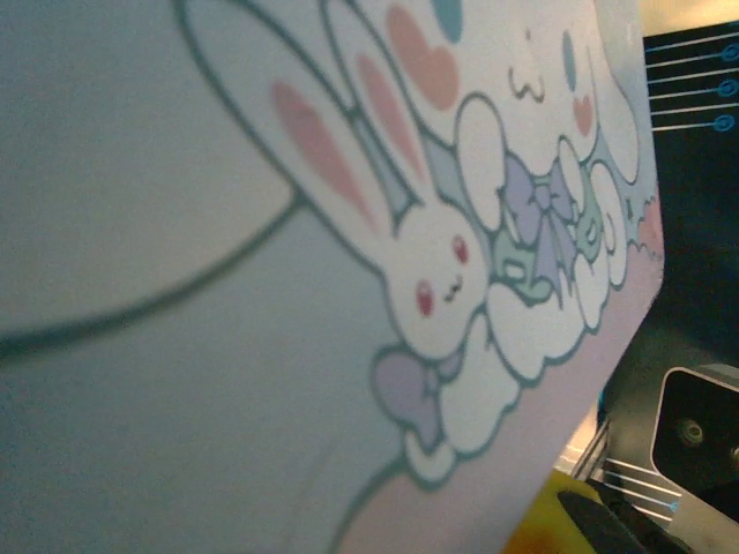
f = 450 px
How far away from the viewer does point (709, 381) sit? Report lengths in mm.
149 mm
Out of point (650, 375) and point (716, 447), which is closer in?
Point (716, 447)
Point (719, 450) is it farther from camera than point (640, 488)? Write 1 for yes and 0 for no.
0
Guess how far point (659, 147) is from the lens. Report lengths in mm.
528 mm
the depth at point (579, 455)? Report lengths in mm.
540 mm
